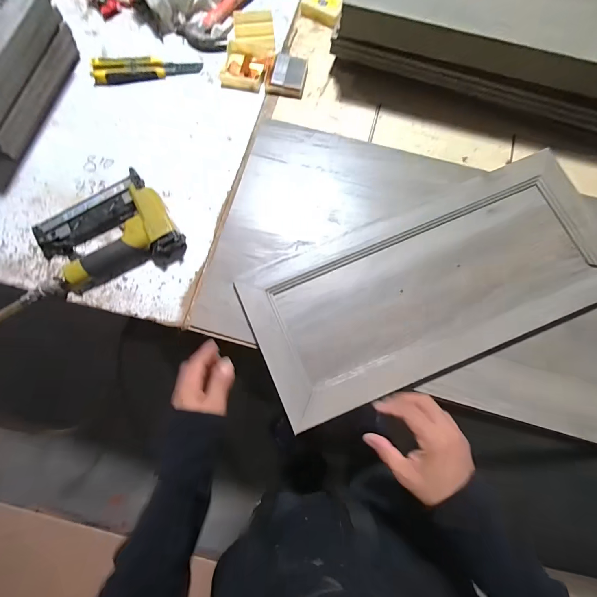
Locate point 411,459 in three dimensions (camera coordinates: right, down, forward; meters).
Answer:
(0.118, 0.169, 0.328)

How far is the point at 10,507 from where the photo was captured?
1.030m

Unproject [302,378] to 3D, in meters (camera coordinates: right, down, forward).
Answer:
(0.006, 0.109, 0.429)

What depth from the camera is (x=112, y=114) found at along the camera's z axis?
53.5 cm

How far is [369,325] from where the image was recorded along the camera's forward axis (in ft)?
1.508

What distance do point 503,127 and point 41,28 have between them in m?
0.738

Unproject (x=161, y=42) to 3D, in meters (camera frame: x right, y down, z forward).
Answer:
(-0.247, -0.461, 0.566)

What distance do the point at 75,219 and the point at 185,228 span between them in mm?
161

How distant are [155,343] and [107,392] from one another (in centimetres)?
23.9

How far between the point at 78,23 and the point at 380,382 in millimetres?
824

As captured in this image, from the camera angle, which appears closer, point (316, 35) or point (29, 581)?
point (316, 35)

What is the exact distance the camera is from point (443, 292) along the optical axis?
463 mm

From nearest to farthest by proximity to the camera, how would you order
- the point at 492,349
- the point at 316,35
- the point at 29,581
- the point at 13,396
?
the point at 492,349
the point at 316,35
the point at 29,581
the point at 13,396

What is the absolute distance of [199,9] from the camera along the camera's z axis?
556 millimetres

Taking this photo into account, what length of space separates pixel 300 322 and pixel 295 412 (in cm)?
12.3

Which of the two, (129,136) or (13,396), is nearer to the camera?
(129,136)

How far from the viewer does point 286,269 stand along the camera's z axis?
461mm

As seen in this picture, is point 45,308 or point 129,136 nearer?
point 129,136

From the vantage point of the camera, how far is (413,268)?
0.466m

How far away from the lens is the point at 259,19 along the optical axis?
557mm

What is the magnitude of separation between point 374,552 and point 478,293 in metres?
0.358

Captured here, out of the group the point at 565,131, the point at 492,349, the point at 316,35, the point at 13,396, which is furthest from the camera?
the point at 13,396

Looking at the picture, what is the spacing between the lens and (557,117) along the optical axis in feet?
1.580
